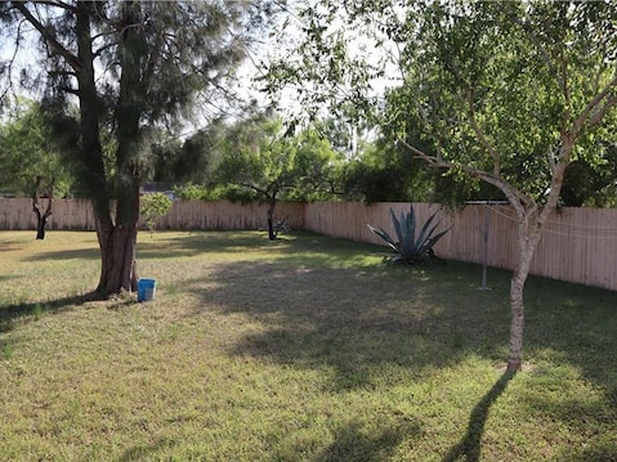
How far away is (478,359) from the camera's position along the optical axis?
174 inches

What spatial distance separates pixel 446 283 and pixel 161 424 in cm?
610

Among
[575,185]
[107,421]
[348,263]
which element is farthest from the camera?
[348,263]

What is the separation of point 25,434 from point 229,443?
4.17 feet

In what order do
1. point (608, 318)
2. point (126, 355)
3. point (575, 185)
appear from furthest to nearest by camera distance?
1. point (575, 185)
2. point (608, 318)
3. point (126, 355)

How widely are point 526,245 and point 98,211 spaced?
5.09m

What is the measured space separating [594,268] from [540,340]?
145 inches

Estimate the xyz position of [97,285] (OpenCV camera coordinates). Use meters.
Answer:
(-3.41, 0.87, 8.25)

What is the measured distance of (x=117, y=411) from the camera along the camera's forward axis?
11.2 feet

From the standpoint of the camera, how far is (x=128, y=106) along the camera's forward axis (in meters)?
6.03

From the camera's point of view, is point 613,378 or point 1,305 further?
point 1,305

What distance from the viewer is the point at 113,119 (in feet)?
20.3

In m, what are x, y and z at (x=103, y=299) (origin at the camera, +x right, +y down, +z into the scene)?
(-2.85, 0.95, 7.13)

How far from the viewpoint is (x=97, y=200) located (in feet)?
20.7

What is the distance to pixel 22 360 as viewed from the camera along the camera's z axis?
4.52 m

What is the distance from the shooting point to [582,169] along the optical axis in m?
8.48

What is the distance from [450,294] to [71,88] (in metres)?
5.90

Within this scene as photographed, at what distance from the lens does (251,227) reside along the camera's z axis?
963 inches

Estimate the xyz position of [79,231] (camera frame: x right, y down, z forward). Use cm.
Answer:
(-999, 0, 2229)

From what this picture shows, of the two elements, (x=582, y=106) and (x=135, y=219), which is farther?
(x=135, y=219)

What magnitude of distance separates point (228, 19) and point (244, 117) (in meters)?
1.27

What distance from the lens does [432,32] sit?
3.70 m

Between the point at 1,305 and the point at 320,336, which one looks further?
the point at 1,305
